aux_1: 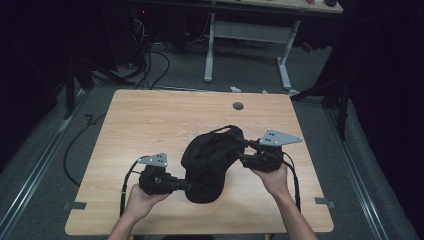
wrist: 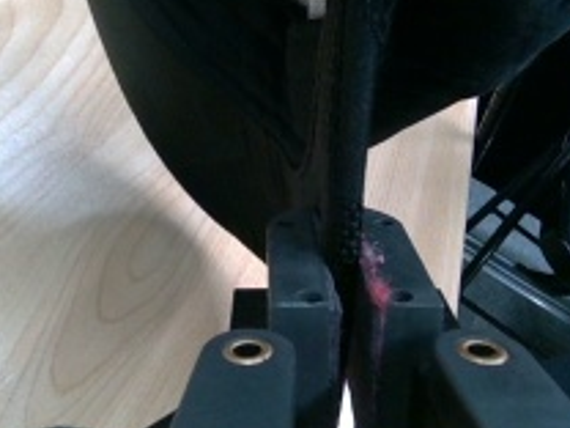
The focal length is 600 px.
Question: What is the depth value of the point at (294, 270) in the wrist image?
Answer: 8.9 cm

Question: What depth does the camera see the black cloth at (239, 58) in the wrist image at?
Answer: 12.3 cm

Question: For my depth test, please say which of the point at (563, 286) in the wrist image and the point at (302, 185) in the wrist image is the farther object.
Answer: the point at (563, 286) in the wrist image

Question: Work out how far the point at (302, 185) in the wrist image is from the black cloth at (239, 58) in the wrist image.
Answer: 2.9 cm

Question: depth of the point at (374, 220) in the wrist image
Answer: 11.3 cm

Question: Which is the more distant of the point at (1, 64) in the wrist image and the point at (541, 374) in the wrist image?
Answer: the point at (1, 64) in the wrist image

